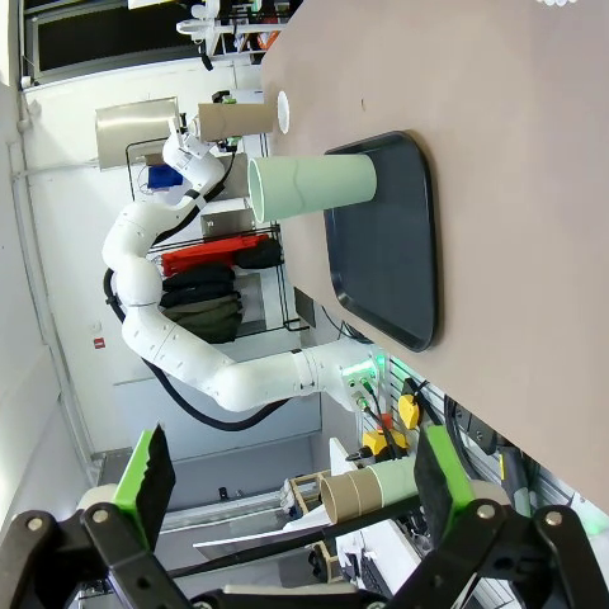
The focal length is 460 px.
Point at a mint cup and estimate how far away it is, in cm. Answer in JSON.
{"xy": [291, 187], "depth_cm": 54.5}
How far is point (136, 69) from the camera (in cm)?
372.6
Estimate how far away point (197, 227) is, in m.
4.217
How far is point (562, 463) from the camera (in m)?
0.324
